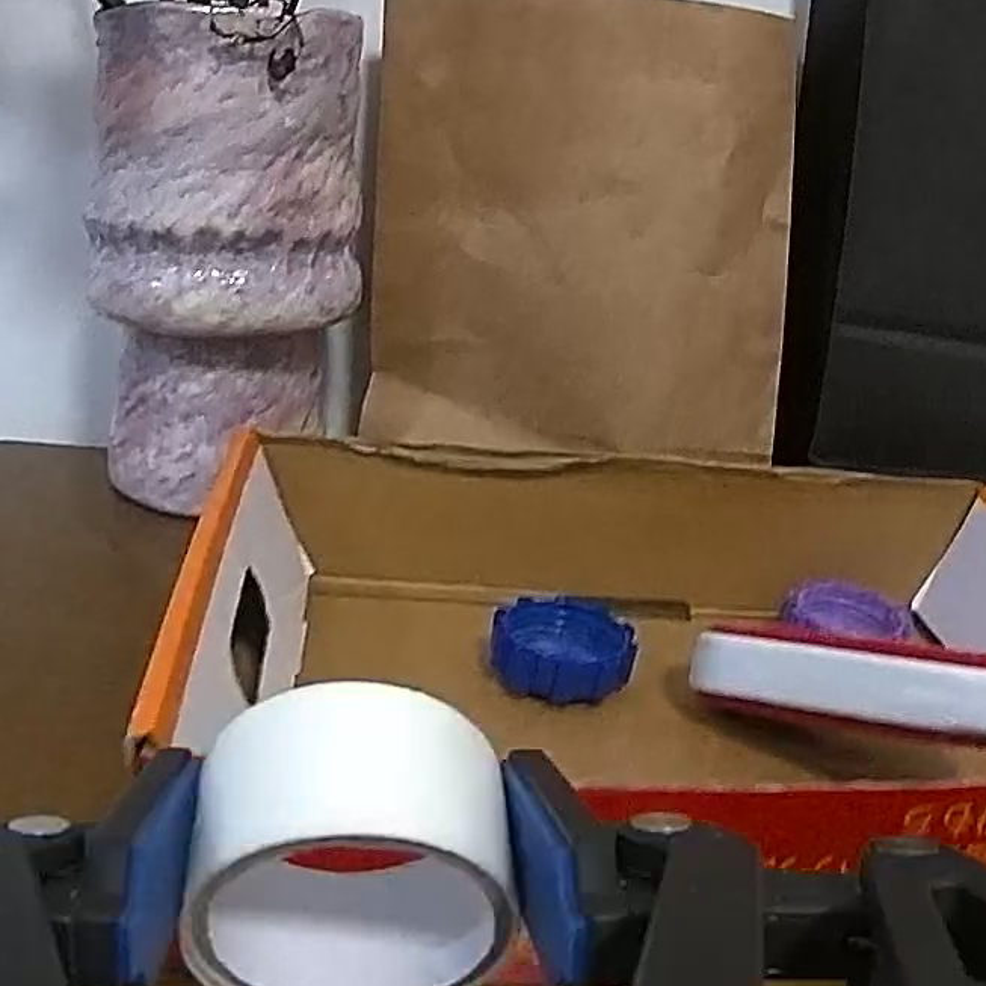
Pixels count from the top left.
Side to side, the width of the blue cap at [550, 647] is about five centimetres.
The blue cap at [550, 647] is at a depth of forty centimetres.
